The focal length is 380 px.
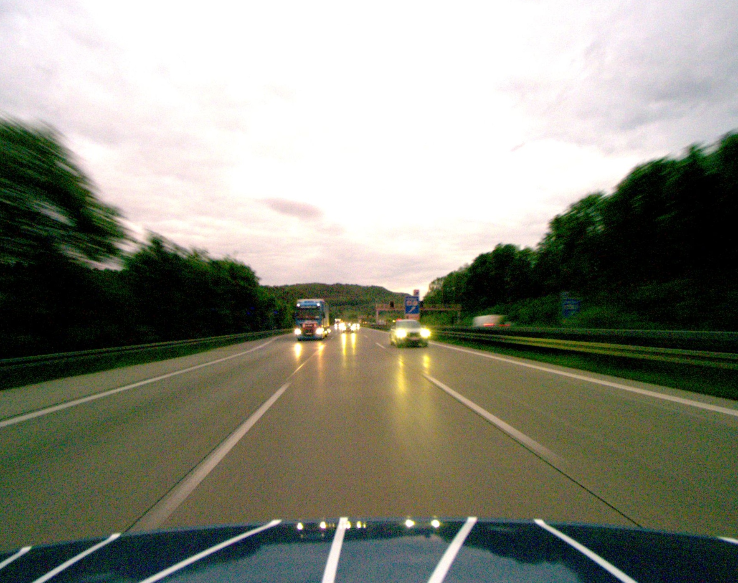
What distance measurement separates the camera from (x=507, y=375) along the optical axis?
36.4 feet

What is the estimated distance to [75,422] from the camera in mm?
6258

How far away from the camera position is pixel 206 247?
3854 centimetres

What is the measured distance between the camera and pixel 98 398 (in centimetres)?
846

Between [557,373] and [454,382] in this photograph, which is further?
[557,373]

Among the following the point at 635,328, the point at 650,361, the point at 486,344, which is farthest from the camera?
the point at 486,344

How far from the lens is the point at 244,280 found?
48.7 m

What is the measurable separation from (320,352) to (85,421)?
14.7 metres

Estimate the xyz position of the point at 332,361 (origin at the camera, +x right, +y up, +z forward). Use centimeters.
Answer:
(-163, -303, 1616)

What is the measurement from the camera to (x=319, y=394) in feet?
28.4

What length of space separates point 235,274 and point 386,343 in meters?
26.8

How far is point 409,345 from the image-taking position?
2518cm

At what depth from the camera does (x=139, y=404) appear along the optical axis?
782 cm

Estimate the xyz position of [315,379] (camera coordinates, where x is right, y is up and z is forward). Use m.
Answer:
(-1.60, -2.61, 10.92)

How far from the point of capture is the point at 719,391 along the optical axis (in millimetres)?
7947

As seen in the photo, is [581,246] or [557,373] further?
[581,246]

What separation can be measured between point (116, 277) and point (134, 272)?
131cm

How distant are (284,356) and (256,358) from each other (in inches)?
53.8

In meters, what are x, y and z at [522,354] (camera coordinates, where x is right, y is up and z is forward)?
(6.18, -2.62, 15.76)

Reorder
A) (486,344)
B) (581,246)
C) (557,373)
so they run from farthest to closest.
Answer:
(581,246)
(486,344)
(557,373)

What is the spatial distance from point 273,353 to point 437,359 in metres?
9.45

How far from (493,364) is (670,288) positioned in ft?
132

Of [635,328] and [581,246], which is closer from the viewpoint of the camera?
[635,328]
